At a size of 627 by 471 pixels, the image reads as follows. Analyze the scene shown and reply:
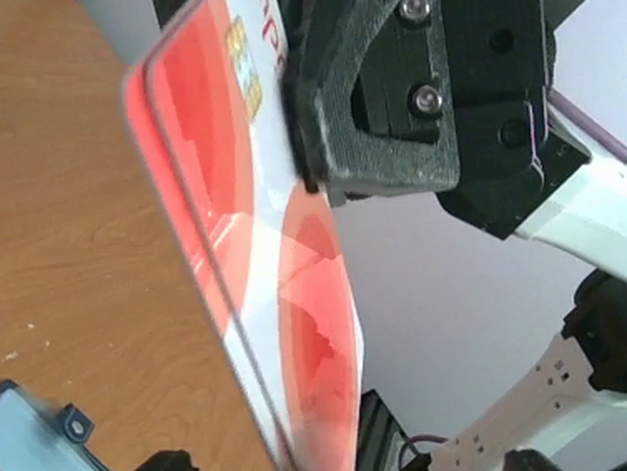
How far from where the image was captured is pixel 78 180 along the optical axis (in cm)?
64.8

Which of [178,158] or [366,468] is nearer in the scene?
[178,158]

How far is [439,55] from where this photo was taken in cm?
15.5

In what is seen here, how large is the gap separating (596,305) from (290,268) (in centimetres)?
43.4

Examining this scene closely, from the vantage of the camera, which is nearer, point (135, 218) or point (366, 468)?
point (135, 218)

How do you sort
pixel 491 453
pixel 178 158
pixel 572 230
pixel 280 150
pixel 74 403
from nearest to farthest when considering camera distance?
1. pixel 178 158
2. pixel 280 150
3. pixel 572 230
4. pixel 74 403
5. pixel 491 453

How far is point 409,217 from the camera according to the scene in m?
0.887

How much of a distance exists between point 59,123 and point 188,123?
66.9 centimetres

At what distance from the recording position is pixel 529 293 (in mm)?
870

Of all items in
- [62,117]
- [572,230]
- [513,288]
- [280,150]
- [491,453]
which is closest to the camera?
[280,150]

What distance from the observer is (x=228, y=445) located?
0.599 m

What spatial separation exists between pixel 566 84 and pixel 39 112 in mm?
612

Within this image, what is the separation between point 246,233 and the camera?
7.4cm

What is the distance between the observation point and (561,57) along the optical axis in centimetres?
80.0

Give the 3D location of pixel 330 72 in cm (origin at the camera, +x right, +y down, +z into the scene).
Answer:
(0.3, -2.6, 10.5)

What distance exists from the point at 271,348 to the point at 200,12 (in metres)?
0.039

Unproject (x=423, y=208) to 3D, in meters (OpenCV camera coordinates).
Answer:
(0.149, -0.036, 0.881)

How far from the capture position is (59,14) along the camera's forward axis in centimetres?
82.3

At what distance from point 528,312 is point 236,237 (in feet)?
2.839

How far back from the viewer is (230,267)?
0.068 m

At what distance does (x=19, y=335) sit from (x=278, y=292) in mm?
447

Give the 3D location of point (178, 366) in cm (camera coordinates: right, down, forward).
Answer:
(-12.5, 12.3, 60.7)
